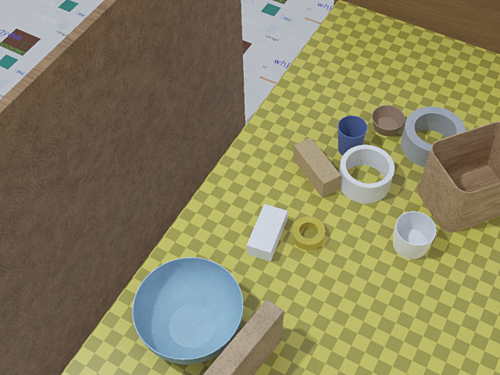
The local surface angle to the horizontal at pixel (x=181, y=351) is 36 degrees.
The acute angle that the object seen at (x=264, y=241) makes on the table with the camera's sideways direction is 70 degrees.
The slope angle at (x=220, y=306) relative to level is 38 degrees.
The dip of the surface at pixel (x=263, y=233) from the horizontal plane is 0 degrees.
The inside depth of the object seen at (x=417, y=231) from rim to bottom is 0.048 metres.
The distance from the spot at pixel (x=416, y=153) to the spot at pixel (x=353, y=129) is 0.123 metres.
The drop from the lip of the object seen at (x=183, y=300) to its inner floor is 0.072 metres.
